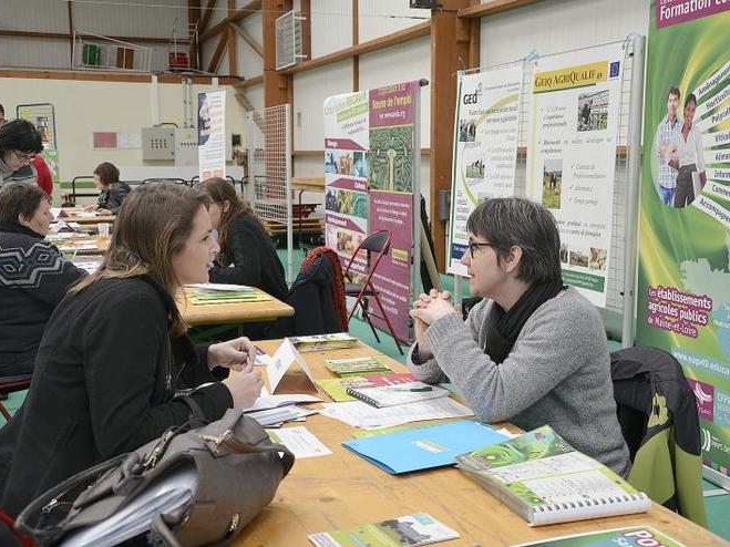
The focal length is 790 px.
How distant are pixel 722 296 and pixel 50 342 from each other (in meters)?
2.38

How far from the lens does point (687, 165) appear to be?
10.1 feet

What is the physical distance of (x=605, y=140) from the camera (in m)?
3.46

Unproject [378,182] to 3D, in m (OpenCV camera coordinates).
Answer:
(0.10, -0.67, 5.77)

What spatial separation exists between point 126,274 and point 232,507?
0.62m

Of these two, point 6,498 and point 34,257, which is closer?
point 6,498

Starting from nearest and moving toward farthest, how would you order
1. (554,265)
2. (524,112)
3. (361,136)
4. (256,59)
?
(554,265), (524,112), (361,136), (256,59)

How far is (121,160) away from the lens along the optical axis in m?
13.9

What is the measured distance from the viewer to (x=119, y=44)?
15273mm

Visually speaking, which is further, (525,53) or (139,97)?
(139,97)

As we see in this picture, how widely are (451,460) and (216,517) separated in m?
0.59

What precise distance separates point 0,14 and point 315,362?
15.1 metres

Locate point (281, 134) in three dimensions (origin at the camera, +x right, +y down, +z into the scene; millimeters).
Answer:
(-1007, -1685, 9602)

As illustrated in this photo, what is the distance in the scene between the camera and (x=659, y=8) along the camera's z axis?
3.18 meters

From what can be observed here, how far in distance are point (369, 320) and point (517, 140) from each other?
2.04 metres

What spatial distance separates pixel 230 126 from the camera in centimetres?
1459

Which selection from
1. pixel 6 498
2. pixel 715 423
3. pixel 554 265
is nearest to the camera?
pixel 6 498

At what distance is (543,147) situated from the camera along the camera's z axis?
3879 millimetres

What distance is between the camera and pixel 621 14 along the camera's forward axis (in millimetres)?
5723

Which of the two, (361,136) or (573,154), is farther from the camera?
(361,136)

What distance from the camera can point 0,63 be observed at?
49.5ft

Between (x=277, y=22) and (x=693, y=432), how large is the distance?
37.1 feet

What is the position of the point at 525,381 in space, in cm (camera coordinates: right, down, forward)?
(36, 25, 180)
